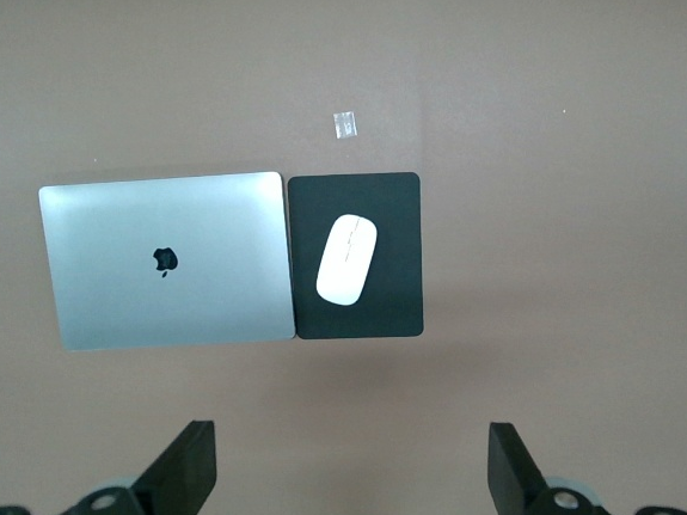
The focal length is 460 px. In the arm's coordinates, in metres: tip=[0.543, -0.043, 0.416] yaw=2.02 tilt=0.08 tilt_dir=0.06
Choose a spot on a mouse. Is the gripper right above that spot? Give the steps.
Mouse: at (348, 252)
Spot straight below the gripper: (383, 255)
Gap right in the image: about -0.042 m
Gap up in the image: about 0.007 m
Image right, in the arm's axes = (cos(yaw), sin(yaw)) = (cos(2.02), sin(2.02)) = (-0.434, 0.901)
Image up, in the arm's axes = (-sin(yaw), cos(yaw)) = (-0.901, -0.434)
Move = gap right * image right + gap up * image up = -0.042 * (-0.434, 0.901) + 0.007 * (-0.901, -0.434) = (0.012, -0.041) m
Goal = tip + move = (0.543, -0.043) + (0.012, -0.041) = (0.555, -0.084) m
Distance to move = sqrt(0.012^2 + (-0.041)^2) = 0.043 m
Lined up (within 0.02 m)? 0.043 >= 0.02, so no
